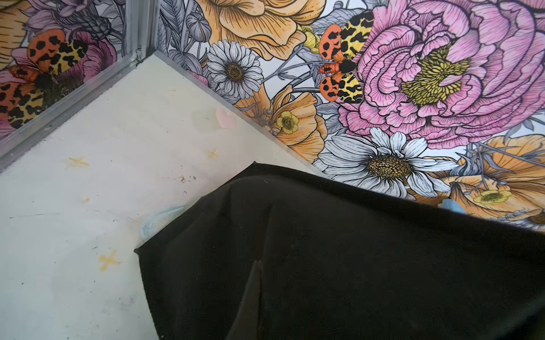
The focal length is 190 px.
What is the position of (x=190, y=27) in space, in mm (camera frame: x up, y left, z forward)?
(257, 154, 383)

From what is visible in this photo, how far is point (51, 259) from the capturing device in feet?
0.722

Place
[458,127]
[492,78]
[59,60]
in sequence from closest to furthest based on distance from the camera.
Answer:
[59,60]
[492,78]
[458,127]

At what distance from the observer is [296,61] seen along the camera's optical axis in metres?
0.379

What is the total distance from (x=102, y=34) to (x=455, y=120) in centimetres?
66.8

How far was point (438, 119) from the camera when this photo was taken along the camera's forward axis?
0.387 metres

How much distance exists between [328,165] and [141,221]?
1.537 feet

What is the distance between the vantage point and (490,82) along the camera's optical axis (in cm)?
31.8

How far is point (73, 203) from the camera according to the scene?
24.8 cm

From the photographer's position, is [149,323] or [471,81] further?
[471,81]

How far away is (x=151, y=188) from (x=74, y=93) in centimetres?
21.9

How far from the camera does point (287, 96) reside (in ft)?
1.440

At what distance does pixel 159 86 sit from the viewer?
377 millimetres

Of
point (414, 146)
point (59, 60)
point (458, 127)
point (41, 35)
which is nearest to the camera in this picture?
point (41, 35)

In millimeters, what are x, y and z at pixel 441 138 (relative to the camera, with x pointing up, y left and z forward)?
(53, -377, 412)

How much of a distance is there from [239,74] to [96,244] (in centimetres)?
37.5

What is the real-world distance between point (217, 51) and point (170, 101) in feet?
0.456

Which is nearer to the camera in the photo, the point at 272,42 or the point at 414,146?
the point at 272,42

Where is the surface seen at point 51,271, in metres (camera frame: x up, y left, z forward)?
(-0.114, 0.245, 0.217)

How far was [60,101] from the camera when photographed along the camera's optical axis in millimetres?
318

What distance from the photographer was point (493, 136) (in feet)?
1.242

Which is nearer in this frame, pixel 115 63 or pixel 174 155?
pixel 174 155
